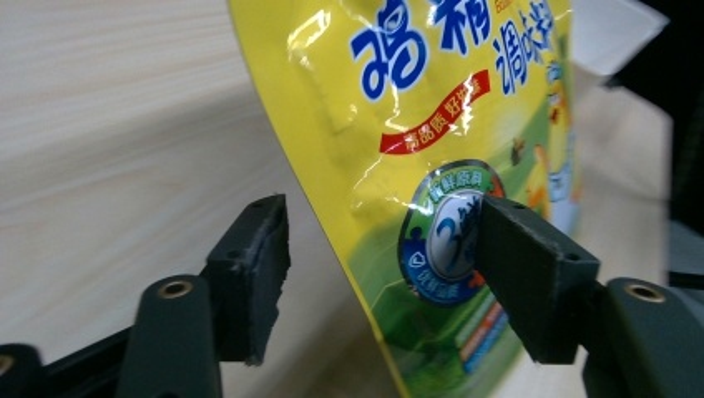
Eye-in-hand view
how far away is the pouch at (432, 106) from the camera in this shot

Around 9.0 centimeters.

